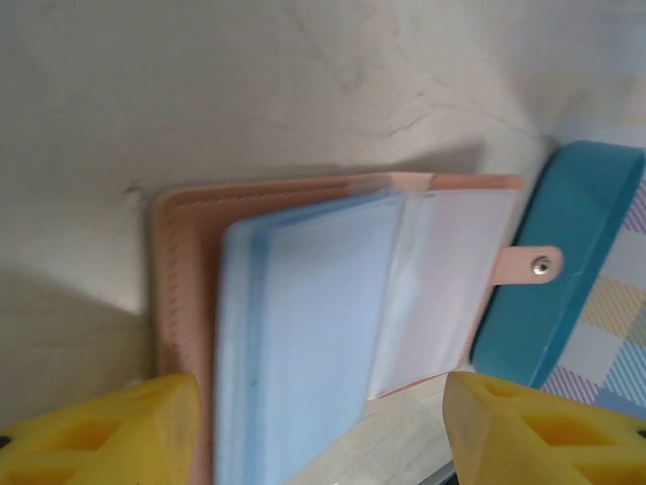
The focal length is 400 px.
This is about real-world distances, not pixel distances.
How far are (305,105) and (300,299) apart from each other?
0.165 feet

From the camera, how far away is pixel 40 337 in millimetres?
76

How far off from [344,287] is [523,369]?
8.06 inches

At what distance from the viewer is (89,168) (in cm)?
7.2

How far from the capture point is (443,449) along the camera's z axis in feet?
1.127

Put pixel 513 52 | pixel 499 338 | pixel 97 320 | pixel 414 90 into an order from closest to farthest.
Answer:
pixel 97 320, pixel 414 90, pixel 513 52, pixel 499 338

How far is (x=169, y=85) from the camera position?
0.251ft

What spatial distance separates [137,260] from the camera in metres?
0.085

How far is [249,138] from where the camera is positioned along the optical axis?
0.307 ft

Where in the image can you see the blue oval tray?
(565, 254)

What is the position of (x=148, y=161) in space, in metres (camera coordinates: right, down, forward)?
(-0.034, -0.017, 0.079)

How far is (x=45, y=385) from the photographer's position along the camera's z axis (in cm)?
8.0

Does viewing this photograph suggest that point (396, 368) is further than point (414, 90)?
Yes

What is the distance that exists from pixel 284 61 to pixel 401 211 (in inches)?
2.41

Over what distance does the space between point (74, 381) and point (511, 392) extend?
90 mm

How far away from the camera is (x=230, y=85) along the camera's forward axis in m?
0.085

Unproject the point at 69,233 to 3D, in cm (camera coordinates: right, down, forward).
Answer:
(-4.6, -0.2, 7.3)

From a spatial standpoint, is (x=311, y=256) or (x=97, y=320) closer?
(x=97, y=320)
